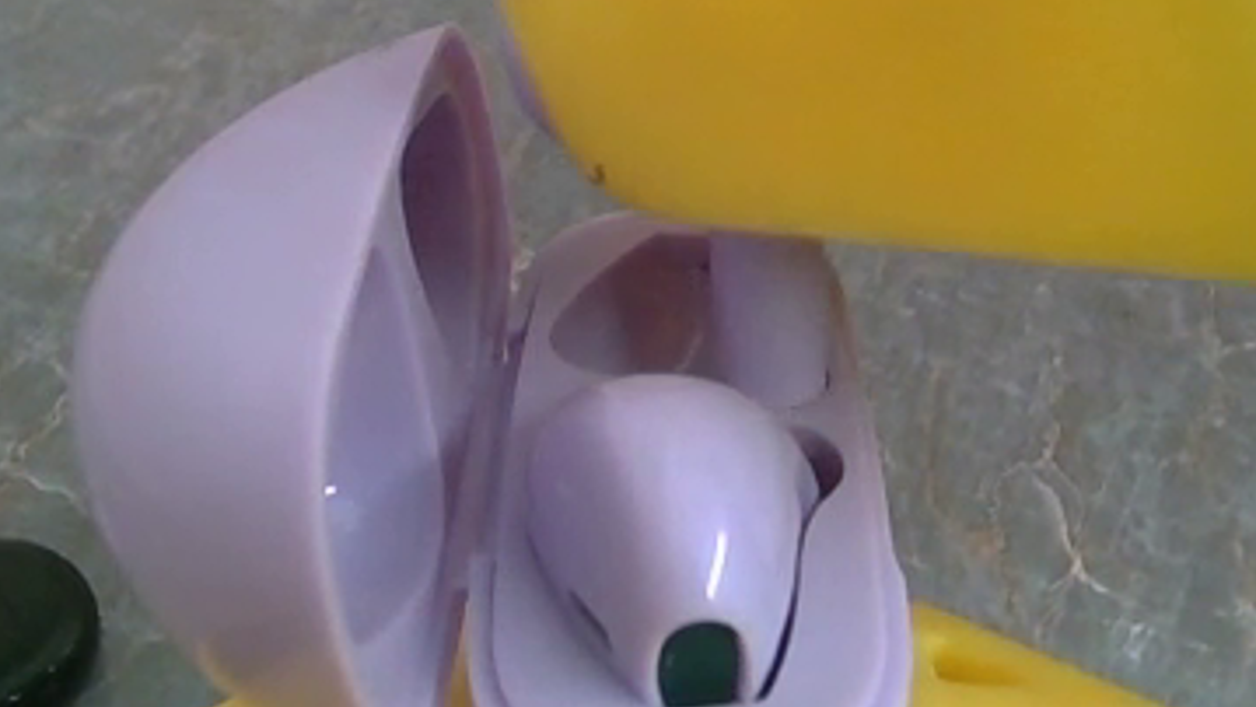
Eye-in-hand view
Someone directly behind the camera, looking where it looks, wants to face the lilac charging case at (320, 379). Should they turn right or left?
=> left
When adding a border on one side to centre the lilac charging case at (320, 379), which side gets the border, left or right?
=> left
